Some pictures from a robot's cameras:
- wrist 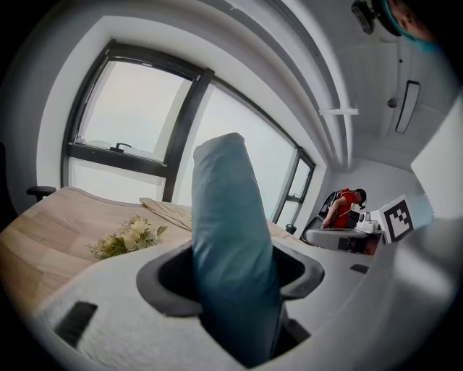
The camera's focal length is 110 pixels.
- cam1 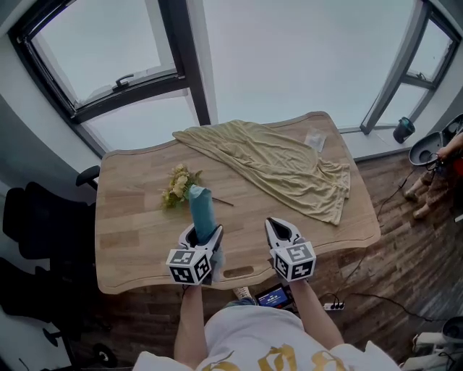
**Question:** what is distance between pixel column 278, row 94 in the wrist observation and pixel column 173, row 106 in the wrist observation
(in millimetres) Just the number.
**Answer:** 886

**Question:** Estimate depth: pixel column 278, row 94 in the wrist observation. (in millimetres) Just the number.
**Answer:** 756

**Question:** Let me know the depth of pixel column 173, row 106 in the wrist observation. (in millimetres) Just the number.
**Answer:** 692

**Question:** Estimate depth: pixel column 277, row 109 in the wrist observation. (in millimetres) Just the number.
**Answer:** 947

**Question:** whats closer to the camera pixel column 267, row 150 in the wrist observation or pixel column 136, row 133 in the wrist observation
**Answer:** pixel column 136, row 133 in the wrist observation

